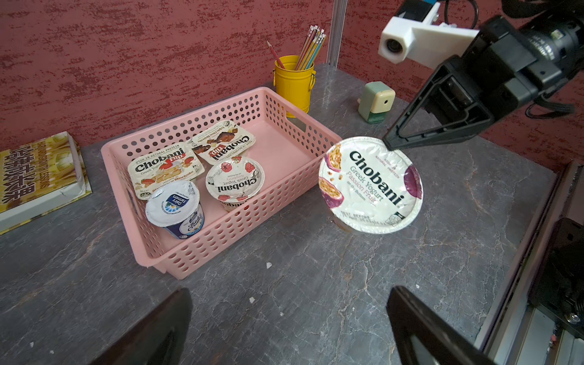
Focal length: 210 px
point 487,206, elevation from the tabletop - 0.0 centimeters
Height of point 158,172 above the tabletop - 4.4 centimeters
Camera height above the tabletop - 31.0 centimeters
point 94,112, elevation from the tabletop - 5.0 centimeters
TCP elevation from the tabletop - 20.6 centimeters
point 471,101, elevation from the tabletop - 22.6 centimeters
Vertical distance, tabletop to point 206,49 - 12.0 centimeters
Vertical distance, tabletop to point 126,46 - 15.6 centimeters
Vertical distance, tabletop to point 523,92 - 24.4 centimeters
